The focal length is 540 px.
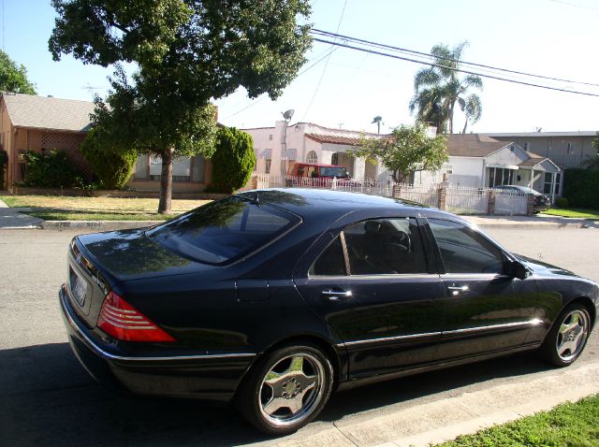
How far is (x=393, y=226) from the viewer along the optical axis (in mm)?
4121

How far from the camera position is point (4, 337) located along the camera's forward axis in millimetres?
4859

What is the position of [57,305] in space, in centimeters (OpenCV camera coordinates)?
(-268, 91, 598)

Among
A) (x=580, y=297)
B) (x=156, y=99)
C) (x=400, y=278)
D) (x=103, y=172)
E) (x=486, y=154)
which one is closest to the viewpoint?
(x=400, y=278)

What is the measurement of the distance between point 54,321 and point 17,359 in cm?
104

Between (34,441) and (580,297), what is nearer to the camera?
(34,441)

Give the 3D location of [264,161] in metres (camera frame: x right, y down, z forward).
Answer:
(-2.27, -4.03, 35.03)

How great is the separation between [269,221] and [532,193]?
86.9 ft

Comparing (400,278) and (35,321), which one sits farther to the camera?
(35,321)

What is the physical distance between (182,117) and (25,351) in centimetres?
1072

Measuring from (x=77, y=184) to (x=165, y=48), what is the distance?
9.85 meters

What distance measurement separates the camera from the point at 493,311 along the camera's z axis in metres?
4.36

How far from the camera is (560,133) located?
43188mm

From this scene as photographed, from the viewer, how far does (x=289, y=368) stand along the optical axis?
11.4 feet

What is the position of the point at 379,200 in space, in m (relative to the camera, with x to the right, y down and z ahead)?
(0.65, -0.19, 4.39)

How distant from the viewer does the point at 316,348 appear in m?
3.50

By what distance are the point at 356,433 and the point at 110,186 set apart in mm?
19261

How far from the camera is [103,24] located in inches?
541

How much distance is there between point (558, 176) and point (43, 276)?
128 feet

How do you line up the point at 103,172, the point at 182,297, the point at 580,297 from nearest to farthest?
the point at 182,297 → the point at 580,297 → the point at 103,172

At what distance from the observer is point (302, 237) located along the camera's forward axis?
3.60m

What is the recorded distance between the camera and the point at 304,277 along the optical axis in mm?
3482

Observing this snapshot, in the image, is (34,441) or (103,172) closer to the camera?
(34,441)
